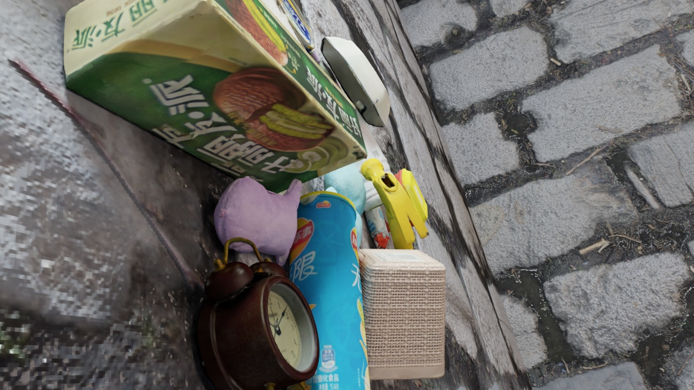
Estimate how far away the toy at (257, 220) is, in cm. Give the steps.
Endpoints: (220, 240), (301, 182)
Real size: about 8.6 cm
Size in pixels = sqrt((301 - 220)^2 + (240 - 182)^2) = 100 px
Focal length: about 500 px
Depth = focal length * real size / size in pixels = 500 * 8.6 / 100 = 43.0 cm
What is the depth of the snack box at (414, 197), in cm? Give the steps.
Endpoints: (398, 171), (428, 217)
Real size: about 9.5 cm
Size in pixels = sqrt((428 - 398)^2 + (217 - 171)^2) = 55 px
Depth = focal length * real size / size in pixels = 500 * 9.5 / 55 = 86.4 cm
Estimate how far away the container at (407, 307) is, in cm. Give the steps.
Endpoints: (401, 249), (404, 379)
Real size: about 13.3 cm
Size in pixels = sqrt((404 - 401)^2 + (379 - 249)^2) = 130 px
Depth = focal length * real size / size in pixels = 500 * 13.3 / 130 = 51.2 cm
